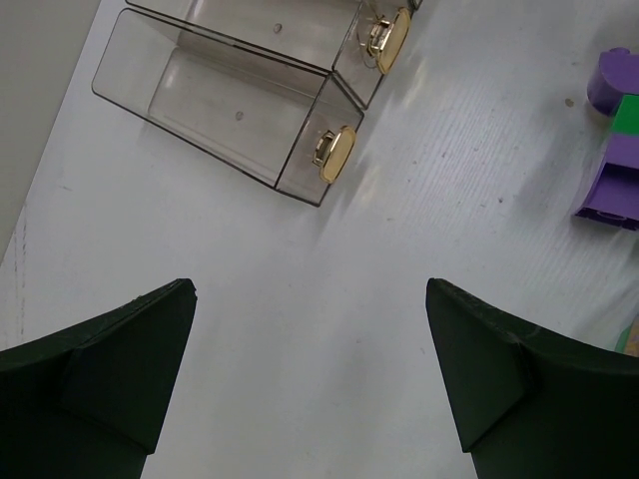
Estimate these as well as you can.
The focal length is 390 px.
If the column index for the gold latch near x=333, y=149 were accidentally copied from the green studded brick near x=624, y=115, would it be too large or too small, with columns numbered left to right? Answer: too large
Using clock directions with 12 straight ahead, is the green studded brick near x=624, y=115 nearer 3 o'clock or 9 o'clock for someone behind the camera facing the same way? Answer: 3 o'clock
